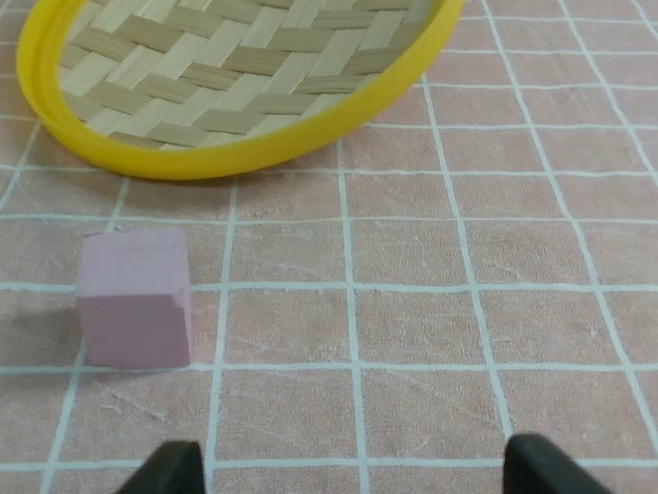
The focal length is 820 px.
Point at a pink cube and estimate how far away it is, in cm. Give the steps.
Location: (135, 261)
Endpoints: (131, 231), (138, 368)
Size in the image = √((138 - 131)² + (368 - 231)²) = 137 px
True size ≈ 4.7 cm
Depth = focal length × true size / size in the image = 820 × 4.7 / 137 = 28.1 cm
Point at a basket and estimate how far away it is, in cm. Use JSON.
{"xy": [211, 55], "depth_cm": 41.5}
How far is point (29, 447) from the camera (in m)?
0.259
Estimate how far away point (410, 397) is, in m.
0.277
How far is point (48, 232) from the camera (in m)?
0.336
